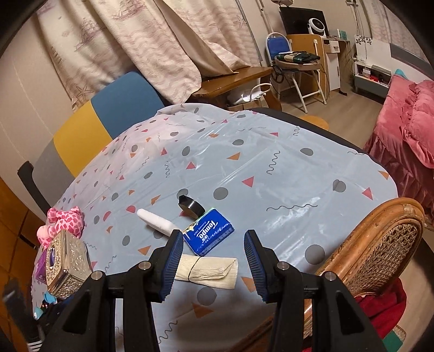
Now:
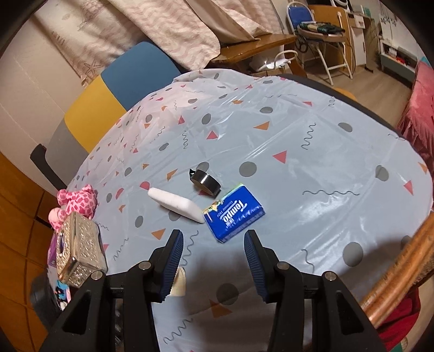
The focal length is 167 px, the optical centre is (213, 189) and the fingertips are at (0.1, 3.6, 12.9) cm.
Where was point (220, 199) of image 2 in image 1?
[196, 221]
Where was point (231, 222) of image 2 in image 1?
[205, 238]
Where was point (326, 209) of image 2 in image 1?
[287, 220]
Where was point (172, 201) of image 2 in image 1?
[157, 222]
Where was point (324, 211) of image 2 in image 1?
[285, 223]
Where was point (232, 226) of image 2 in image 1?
[207, 241]
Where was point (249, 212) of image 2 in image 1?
[220, 229]
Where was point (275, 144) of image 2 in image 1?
[244, 171]
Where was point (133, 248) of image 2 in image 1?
[121, 264]
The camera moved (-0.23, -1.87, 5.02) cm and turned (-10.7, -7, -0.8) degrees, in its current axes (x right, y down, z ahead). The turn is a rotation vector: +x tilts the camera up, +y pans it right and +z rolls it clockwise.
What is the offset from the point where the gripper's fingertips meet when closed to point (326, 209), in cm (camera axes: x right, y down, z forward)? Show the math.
Same point in image 1: (287, 220)
Lens distortion: large, but it has little effect on this depth
With the camera's turn undone = (287, 220) rotated by (10.7, 7, 0.8) degrees = (311, 191)
Disparity in y = 191 - 209 = -18 px
Pixels from centre = 191 - 189 = 2 px
Depth = (focal length * move down - pixels from centre * move ahead) / disparity = (167 * (-1.87) - 2 * 5.02) / (-18) = (-312.29 - 10.04) / (-18) = -322.33 / (-18) = 17.9 cm
Right of the camera ~ 14.6 cm
Down from the camera ~ 2.6 cm
From the fingertips = (right, down, depth) - fingertips = (14.6, 2.6, 17.9) - (0.1, 3.6, 12.9) = (14.5, -1.0, 5.0) cm
Between the fingers? no
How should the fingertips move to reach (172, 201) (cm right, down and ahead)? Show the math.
Same point in image 1: (157, 222)
Lens distortion: too large to triangulate
Estimated depth ~ 23.2 cm
Right of the camera = (x - centre x) * depth / focal length = (172 - 213) * 23.2 / 167 = -5.7 cm
Down from the camera = (y - centre y) * depth / focal length = (201 - 189) * 23.2 / 167 = 1.7 cm
From the fingertips = (right, down, depth) - fingertips = (-5.7, 1.7, 23.2) - (0.1, 3.6, 12.9) = (-5.8, -1.9, 10.3) cm
Between the fingers? no
